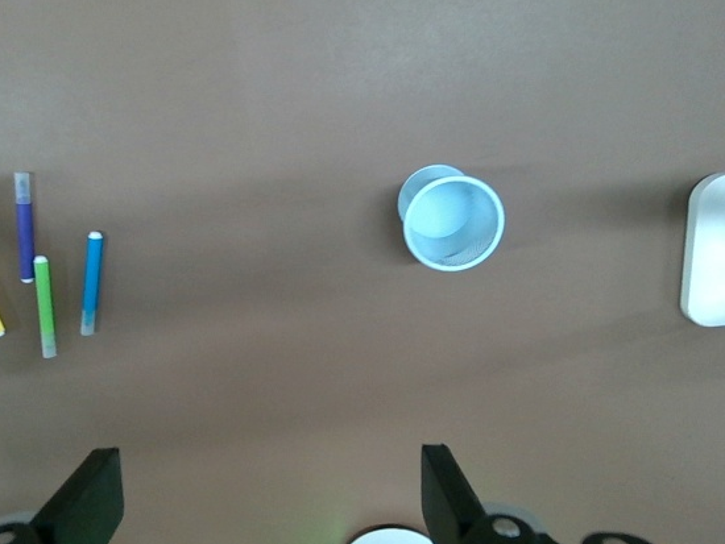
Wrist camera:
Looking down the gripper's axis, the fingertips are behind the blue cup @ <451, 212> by 15.5 inches.
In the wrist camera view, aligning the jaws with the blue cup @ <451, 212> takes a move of 6.7 inches right and 3.0 inches up.
